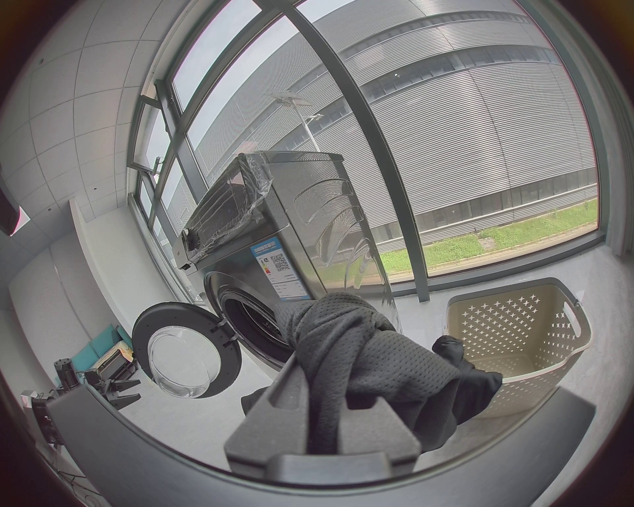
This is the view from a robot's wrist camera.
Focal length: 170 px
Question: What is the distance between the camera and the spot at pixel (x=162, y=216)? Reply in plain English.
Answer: The camera is 210 centimetres from the spot at pixel (x=162, y=216).

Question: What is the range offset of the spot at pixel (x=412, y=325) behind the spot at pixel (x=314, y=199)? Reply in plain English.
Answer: Around 45 centimetres, I think.

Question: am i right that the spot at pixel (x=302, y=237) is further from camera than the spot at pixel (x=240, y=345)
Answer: No.

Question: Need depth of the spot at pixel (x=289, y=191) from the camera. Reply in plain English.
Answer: It's roughly 26 centimetres from the lens.

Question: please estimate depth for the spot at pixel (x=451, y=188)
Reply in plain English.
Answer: Maybe 70 centimetres.

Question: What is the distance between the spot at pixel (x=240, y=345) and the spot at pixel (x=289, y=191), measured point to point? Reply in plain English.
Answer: approx 68 centimetres

